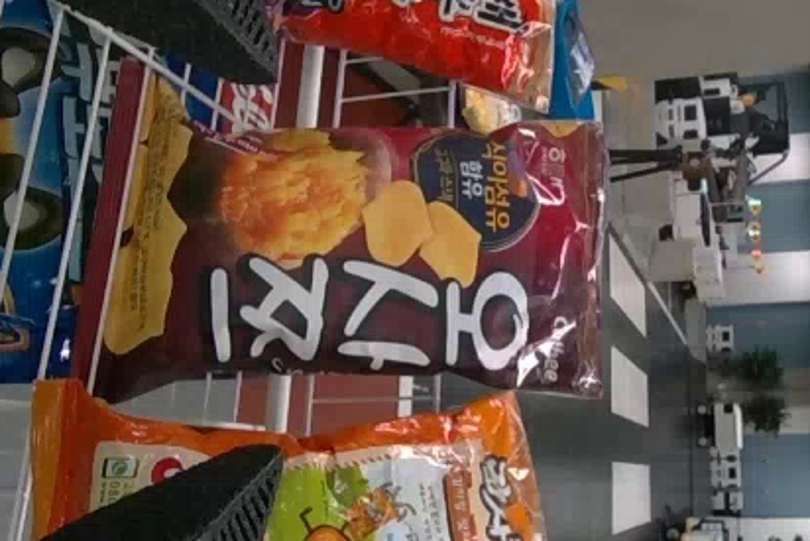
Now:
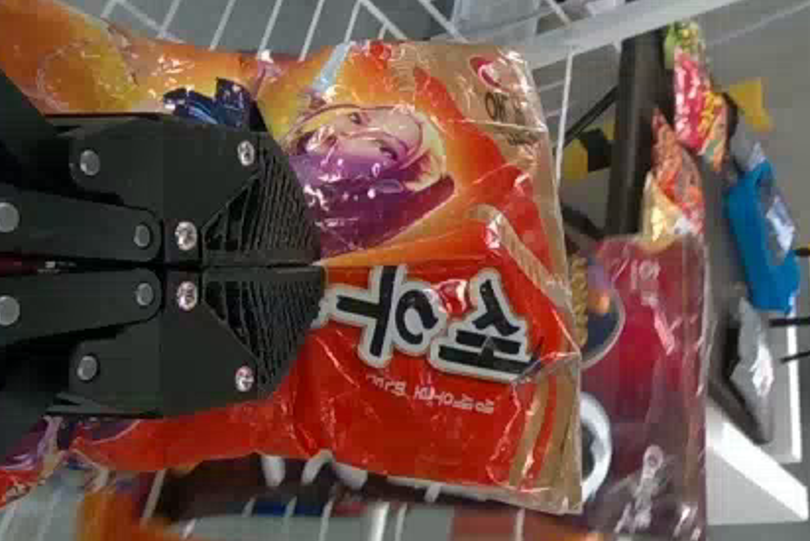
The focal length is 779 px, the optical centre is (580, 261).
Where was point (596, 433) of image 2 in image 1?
[518, 306]
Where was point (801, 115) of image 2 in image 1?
out of view
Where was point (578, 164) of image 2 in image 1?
out of view
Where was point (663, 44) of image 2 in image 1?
out of view
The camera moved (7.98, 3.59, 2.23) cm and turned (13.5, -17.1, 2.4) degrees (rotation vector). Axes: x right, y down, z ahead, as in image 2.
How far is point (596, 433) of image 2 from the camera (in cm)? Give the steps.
Match in image 1: (518, 306)
Lens distortion: small
With the camera's turn undone = (518, 306) rotated by (-13.5, 17.1, -2.4) degrees = (763, 498)
Disparity in x = 763 − 596 = 167 px
Pixels from centre = 763 − 580 = 183 px
Depth = (focal length × move right − pixels from centre × move ahead) / disparity = (779 × 7.98 − 183 × 2.23) / 167 = (6216.42 − 408.09) / 167 = 5808.33 / 167 = 34.8 cm
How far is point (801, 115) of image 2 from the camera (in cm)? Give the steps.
Match in image 1: out of view, so can't triangulate
Depth ≈ 203.7 cm
